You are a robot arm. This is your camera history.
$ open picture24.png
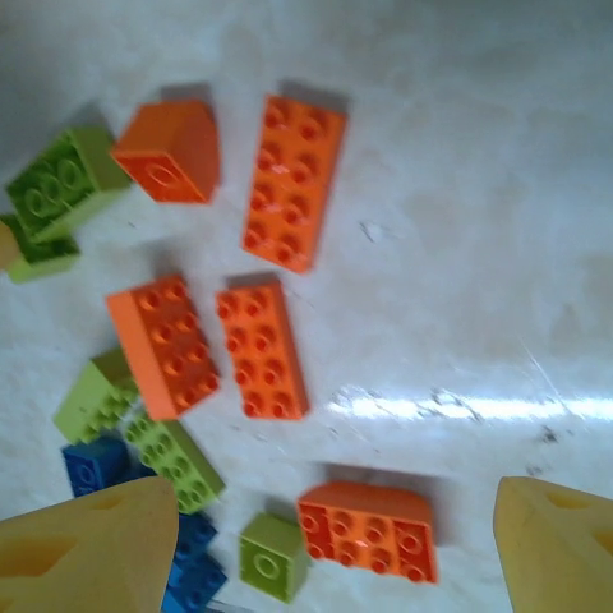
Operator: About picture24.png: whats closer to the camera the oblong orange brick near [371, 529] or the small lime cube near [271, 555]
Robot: the oblong orange brick
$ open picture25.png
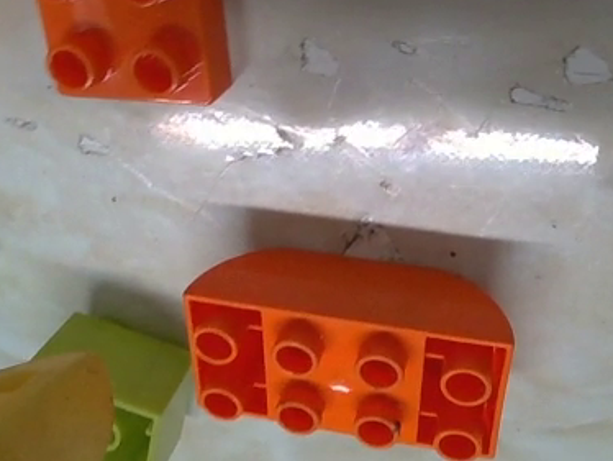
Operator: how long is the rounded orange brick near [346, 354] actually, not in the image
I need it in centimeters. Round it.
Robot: about 6 centimeters
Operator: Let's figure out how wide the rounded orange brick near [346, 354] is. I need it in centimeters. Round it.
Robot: about 4 centimeters
